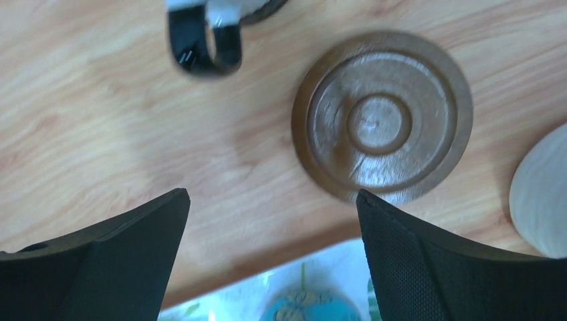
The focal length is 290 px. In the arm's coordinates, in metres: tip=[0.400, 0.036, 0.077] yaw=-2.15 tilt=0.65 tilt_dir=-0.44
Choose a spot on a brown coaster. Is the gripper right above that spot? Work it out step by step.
Brown coaster: at (382, 116)
Spot straight below the gripper: (280, 169)
Gap right in the picture ≈ 0.066 m
Gap up in the picture ≈ 0.037 m
Picture right, in the arm's axes = (cos(yaw), sin(yaw)) = (cos(-2.15), sin(-2.15)) = (-0.547, -0.837)
Picture up, in the arm's axes = (-sin(yaw), cos(yaw)) = (0.837, -0.547)
Move = gap right × picture right + gap up × picture up = 0.066 × (-0.547, -0.837) + 0.037 × (0.837, -0.547) = (-0.005, -0.075) m
Target = tip + move = (0.400, 0.036) + (-0.005, -0.075) = (0.395, -0.039) m
Distance to move = √((-0.005)² + (-0.075)²) = 0.075 m
Lined up (within 0.02 m)? 0.075 ≥ 0.02, so no
